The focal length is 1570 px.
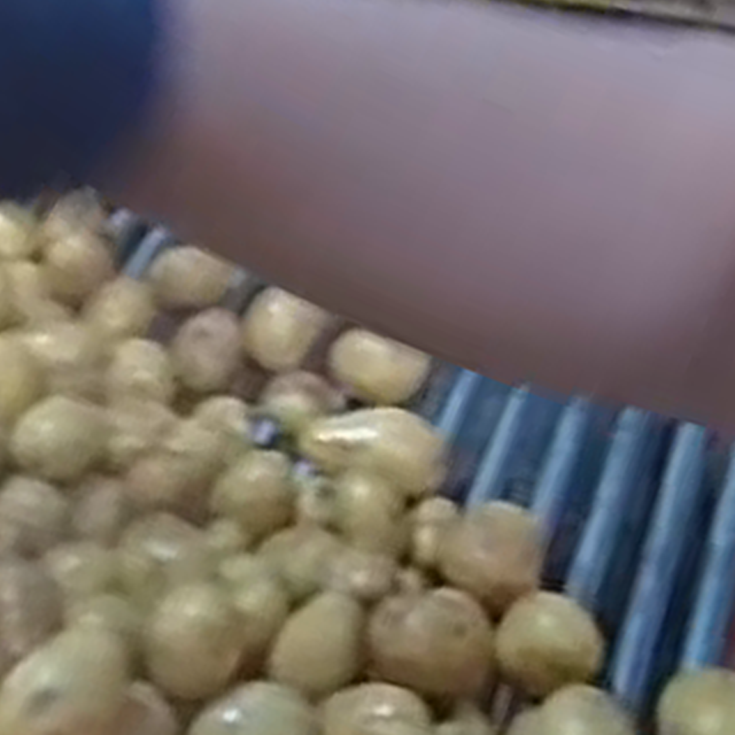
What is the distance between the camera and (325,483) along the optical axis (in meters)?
0.738

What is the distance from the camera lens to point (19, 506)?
0.695 metres

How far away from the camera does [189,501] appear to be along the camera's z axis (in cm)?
68.9

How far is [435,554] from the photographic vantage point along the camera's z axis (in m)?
0.721

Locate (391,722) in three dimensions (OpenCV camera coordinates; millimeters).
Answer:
(8, 130, 600)

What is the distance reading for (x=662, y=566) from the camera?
732 mm

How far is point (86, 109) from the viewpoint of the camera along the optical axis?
0.250 meters

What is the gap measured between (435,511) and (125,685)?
18.1 centimetres

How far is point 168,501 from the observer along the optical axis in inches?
26.80

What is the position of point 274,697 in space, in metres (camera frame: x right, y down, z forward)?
(-0.036, 0.124, 0.614)

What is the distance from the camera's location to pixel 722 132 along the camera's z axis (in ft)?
1.065

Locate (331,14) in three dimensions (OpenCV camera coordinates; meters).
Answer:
(-0.007, -0.066, 0.291)

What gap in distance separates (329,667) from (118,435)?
0.166 meters

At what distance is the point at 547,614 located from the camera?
0.672 m

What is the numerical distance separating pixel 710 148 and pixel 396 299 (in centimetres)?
7.2
